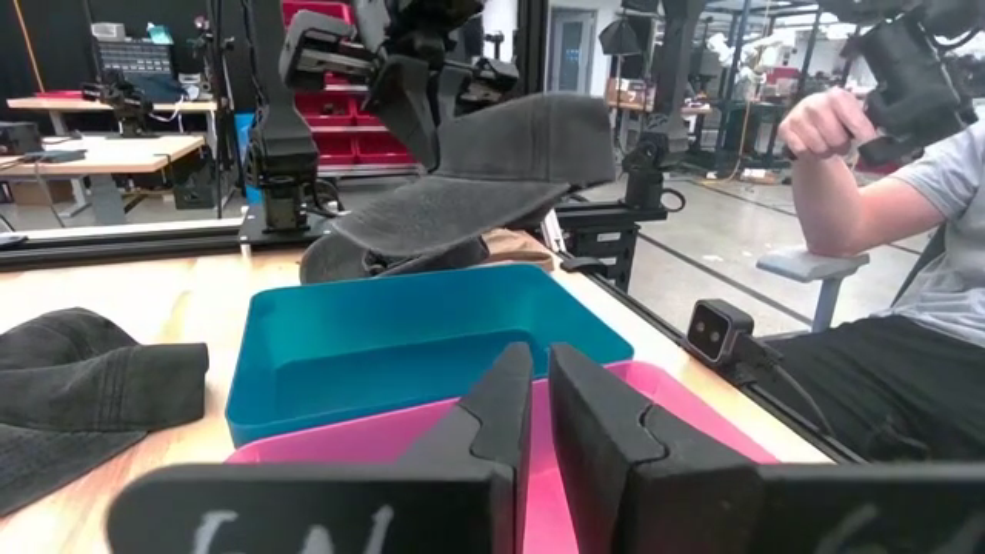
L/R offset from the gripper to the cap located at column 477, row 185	left 24 mm
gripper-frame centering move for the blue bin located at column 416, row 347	left 89 mm; down 169 mm
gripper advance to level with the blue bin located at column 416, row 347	335 mm
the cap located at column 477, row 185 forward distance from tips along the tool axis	233 mm
